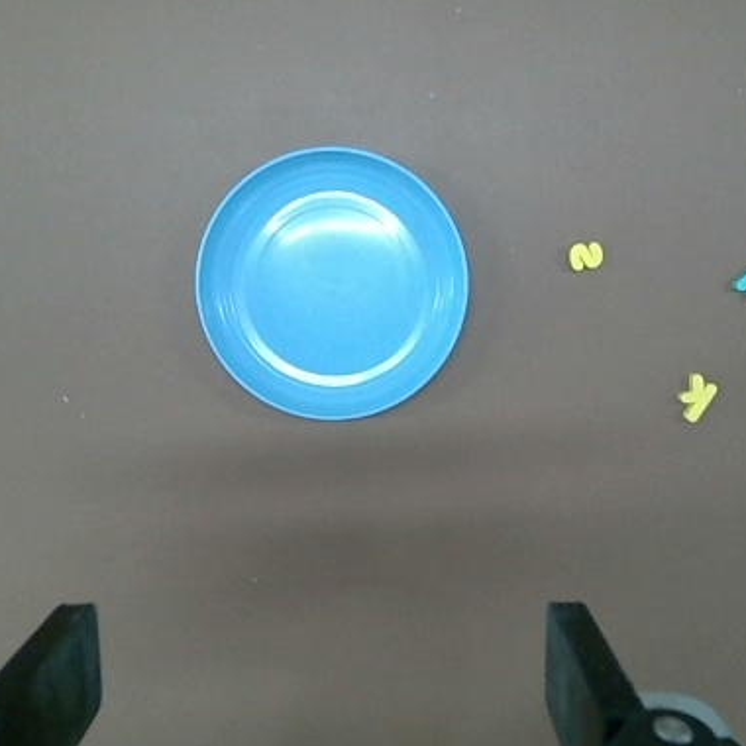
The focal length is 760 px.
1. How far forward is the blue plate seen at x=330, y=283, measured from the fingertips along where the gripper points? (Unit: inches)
16.2 in
